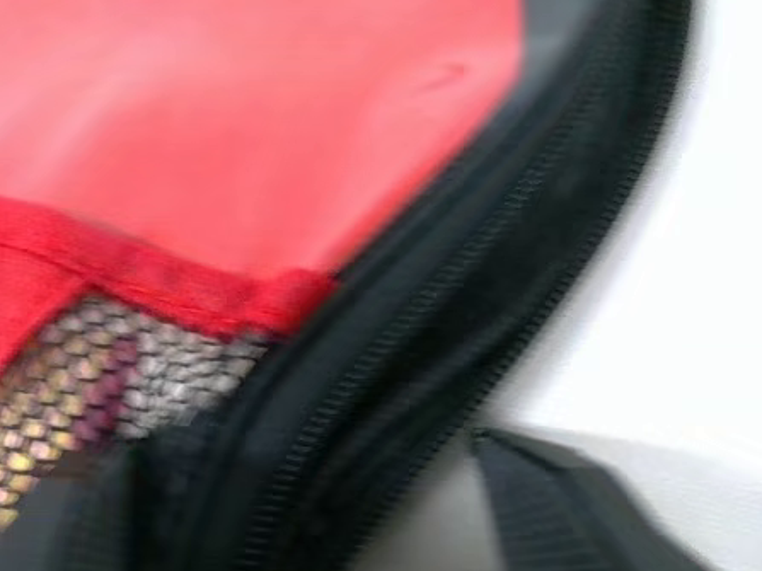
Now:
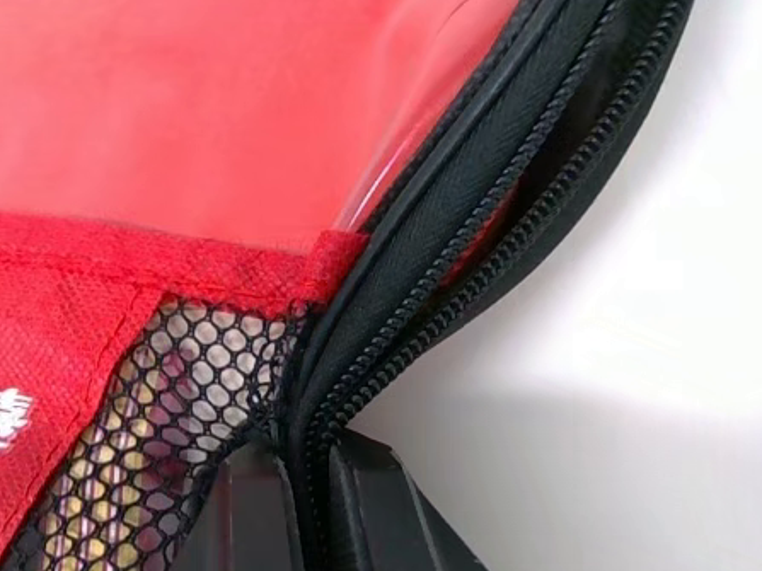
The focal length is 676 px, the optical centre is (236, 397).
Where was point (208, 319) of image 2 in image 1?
moved
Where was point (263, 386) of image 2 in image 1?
moved
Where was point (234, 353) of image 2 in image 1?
moved
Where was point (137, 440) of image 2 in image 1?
moved
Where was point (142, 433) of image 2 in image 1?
moved
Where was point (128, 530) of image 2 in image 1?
moved
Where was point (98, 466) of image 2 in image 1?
moved
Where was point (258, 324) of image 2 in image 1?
moved
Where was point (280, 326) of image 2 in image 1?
moved
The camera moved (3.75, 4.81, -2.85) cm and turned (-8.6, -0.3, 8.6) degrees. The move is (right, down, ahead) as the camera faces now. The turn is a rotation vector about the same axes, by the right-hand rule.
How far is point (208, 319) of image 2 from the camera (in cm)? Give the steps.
In image 1: it moved, so can't triangulate
Depth ≈ 10.3 cm
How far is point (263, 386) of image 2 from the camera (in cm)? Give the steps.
In image 1: it moved, so can't triangulate
Depth ≈ 9.6 cm
